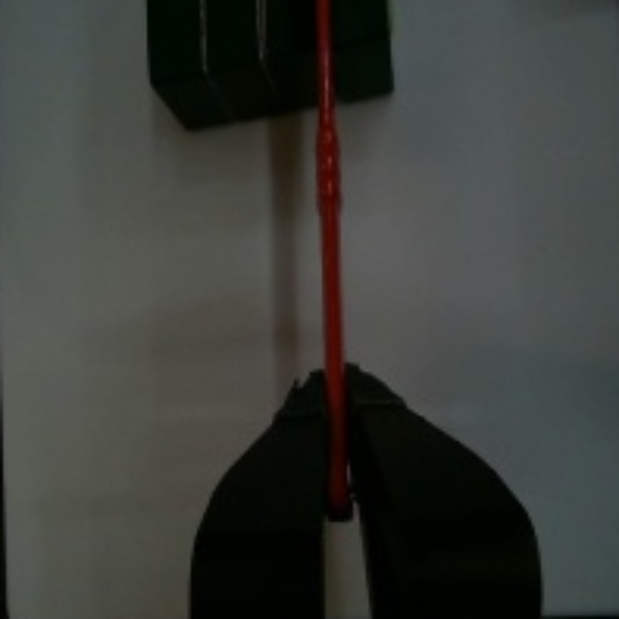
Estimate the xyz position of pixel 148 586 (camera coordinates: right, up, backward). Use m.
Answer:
(-0.068, -0.088, -0.203)

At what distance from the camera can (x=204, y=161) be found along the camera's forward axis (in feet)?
0.705

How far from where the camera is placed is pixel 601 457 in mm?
183

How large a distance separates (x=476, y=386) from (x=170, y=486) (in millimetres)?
130

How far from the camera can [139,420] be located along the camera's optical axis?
21.0 cm

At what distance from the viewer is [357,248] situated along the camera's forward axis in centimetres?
20.2

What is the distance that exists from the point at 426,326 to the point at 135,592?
0.148 meters

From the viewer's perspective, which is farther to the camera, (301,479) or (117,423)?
(117,423)

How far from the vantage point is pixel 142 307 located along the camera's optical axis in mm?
214

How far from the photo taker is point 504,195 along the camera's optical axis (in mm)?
196

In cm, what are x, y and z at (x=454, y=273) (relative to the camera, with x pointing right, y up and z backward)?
(5.8, 1.1, -19.6)

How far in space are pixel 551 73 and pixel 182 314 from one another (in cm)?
16.8

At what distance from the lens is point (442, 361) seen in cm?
19.4

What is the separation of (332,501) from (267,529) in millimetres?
36

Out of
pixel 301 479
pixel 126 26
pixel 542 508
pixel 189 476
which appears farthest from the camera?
pixel 126 26

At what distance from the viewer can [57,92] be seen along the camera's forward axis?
0.228m

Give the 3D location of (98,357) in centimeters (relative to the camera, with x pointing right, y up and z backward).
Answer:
(-9.3, -1.6, -21.5)

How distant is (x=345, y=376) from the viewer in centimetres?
12.3

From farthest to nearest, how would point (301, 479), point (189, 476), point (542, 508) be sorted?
point (189, 476) → point (542, 508) → point (301, 479)

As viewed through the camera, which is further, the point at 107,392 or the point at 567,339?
the point at 107,392

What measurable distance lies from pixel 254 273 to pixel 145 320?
0.051m

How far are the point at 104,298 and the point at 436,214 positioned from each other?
0.476 feet

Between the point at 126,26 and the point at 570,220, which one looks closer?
the point at 570,220
